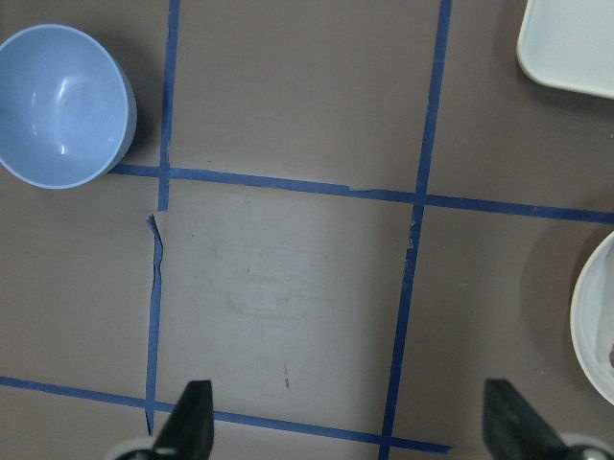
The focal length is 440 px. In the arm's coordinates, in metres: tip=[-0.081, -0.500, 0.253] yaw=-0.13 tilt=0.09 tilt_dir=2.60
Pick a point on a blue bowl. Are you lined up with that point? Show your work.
Blue bowl: pixel (67, 96)
Where the gripper would land: (349, 271)
Error right in the picture ~ -0.259 m
Error up in the picture ~ 0.171 m
Picture right, in the arm's axes = (cos(yaw), sin(yaw)) = (cos(-0.13), sin(-0.13)) = (0.992, -0.130)
Picture up, in the arm's axes = (-sin(yaw), cos(yaw)) = (0.130, 0.992)
Move = error right * picture right + error up * picture up = -0.259 * (0.992, -0.130) + 0.171 * (0.130, 0.992) = (-0.235, 0.203) m
New position = tip + move = (-0.081, -0.500) + (-0.235, 0.203) = (-0.316, -0.297) m
Distance to move = sqrt((-0.235)**2 + 0.203**2) = 0.311 m
Lined up (within 0.02 m)? 0.311 >= 0.02, so no
